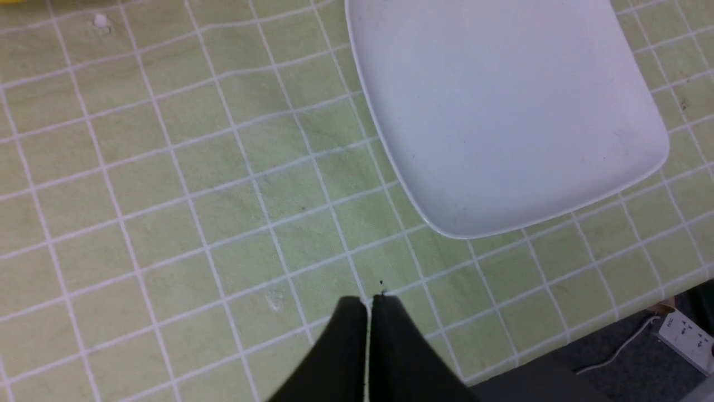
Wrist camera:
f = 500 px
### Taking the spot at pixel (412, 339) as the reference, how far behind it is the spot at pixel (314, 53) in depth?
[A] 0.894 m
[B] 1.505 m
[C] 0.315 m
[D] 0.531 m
C

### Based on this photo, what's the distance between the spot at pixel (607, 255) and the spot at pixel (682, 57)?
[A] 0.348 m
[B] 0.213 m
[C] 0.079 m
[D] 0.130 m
B

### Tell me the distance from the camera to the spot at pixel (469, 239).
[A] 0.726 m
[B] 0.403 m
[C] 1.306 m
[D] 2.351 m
B

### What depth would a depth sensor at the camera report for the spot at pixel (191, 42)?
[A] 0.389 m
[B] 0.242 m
A

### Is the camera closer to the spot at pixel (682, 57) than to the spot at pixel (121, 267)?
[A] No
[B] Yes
A

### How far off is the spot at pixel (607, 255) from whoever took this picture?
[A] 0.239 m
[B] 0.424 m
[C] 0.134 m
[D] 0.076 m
B

